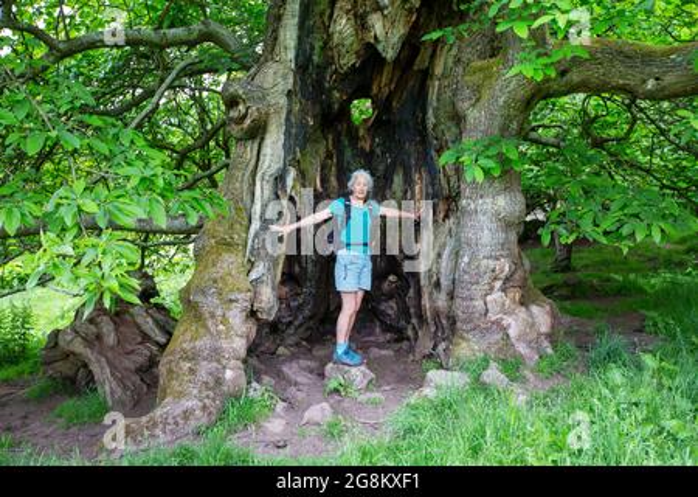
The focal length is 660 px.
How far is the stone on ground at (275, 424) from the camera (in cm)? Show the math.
Endpoints: (262, 425), (286, 425)
Real span ≈ 17.6 cm
Span in the image = 286 - 262 = 24 px
Depth = focal length · real span / span in the image = 660 · 17.6 / 24 = 484.0 cm
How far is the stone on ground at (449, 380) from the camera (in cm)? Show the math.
Endpoints: (424, 379), (469, 379)
Real span ≈ 35.7 cm
Span in the image = 469 - 424 = 45 px
Depth = focal length · real span / span in the image = 660 · 35.7 / 45 = 523.6 cm
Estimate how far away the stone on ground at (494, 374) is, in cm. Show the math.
Endpoints: (489, 361), (509, 387)
Real span ≈ 24.5 cm
Span in the image = √((509 - 489)² + (387 - 361)²) = 33 px
Depth = focal length · real span / span in the image = 660 · 24.5 / 33 = 490.0 cm
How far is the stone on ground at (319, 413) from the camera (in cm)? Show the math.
Endpoints: (303, 414), (333, 414)
Real span ≈ 22.4 cm
Span in the image = 333 - 303 = 30 px
Depth = focal length · real span / span in the image = 660 · 22.4 / 30 = 492.8 cm
